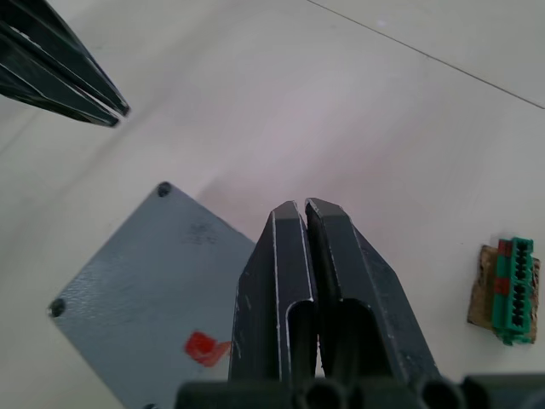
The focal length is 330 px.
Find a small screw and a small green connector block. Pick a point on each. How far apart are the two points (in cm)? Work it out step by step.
Small screw: at (163, 189), depth ≈ 15.2 cm
Small green connector block: at (512, 307), depth ≈ 14.3 cm
Offset in the image plane ≈ 16.3 cm
Depth offset = 15.2 - 14.3 = 0.9 cm
Distance = √(offset in the image plane² + depth offset²) = √(16.3² + 0.9²) = 16.3 cm
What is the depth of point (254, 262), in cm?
7.2
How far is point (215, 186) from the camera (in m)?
0.220
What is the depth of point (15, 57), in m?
0.113
